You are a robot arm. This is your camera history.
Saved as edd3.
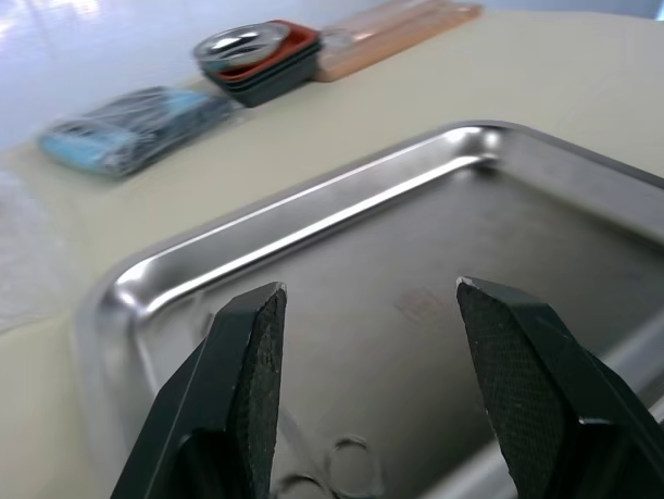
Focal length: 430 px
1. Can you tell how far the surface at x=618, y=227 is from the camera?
Maybe 24cm.
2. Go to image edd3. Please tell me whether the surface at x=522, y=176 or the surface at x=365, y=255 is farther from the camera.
That would be the surface at x=522, y=176.
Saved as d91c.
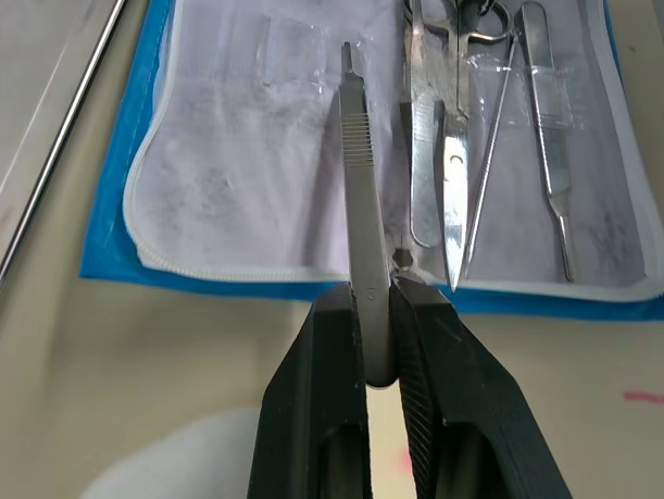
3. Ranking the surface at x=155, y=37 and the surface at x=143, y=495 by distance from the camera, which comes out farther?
The surface at x=155, y=37.
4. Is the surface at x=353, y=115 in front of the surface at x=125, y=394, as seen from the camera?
no
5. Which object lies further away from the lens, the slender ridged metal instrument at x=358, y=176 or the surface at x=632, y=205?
It would be the surface at x=632, y=205.
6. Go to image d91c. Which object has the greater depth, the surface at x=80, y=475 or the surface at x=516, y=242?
The surface at x=516, y=242, by depth.
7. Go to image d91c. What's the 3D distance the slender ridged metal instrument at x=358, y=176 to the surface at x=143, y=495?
Roughly 10cm in a straight line.
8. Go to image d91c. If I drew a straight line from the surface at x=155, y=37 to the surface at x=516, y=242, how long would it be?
Around 15cm.
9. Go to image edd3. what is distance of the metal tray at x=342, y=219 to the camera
27cm from the camera.
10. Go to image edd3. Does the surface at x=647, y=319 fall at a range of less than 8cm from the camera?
no
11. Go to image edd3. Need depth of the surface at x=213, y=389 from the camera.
It's 6cm away.
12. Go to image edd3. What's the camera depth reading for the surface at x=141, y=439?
I'd say 6cm.
